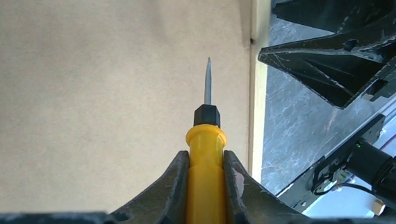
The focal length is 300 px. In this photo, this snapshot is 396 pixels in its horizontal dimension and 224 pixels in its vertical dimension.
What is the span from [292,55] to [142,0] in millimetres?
116

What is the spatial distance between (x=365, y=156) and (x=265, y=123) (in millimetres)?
275

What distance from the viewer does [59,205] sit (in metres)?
0.222

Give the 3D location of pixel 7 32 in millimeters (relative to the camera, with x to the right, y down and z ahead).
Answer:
(-96, -40, 155)

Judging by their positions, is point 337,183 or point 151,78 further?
point 337,183

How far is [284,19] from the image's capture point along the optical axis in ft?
0.921

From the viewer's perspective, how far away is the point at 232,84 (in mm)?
272

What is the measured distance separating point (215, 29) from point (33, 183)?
0.168m

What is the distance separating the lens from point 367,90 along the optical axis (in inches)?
8.42

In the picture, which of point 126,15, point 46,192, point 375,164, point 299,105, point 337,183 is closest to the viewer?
point 126,15

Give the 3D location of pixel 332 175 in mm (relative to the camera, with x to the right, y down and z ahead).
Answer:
(237, 111, 516)

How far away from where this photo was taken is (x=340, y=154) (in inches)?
20.09

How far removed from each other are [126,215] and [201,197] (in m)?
0.042

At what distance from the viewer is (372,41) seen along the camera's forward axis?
0.562 ft

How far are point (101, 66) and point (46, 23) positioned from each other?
40 millimetres

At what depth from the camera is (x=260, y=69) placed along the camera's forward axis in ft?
0.910

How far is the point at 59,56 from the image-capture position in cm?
17.5

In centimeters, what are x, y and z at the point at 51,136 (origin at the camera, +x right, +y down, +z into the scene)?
(-9.3, 1.6, 19.4)

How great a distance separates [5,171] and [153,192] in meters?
0.143

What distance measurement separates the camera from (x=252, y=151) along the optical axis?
0.335m

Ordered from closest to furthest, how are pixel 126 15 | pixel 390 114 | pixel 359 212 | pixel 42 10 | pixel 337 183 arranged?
pixel 42 10
pixel 126 15
pixel 337 183
pixel 390 114
pixel 359 212

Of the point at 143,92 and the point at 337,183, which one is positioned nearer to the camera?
the point at 143,92

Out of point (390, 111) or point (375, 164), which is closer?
point (375, 164)
